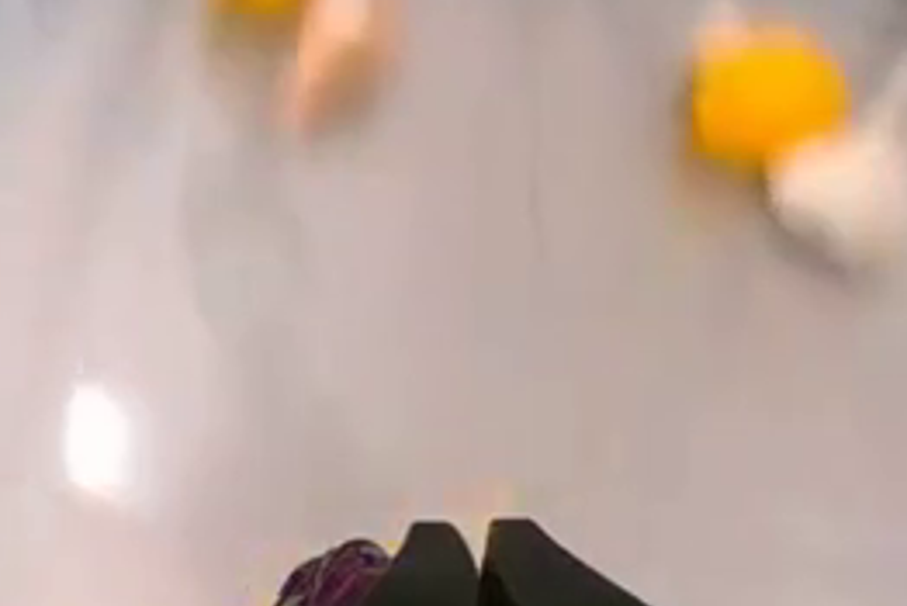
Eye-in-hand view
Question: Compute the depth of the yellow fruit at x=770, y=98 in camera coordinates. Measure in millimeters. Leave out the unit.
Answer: 458

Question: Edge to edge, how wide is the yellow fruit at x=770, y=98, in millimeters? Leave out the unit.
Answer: 64

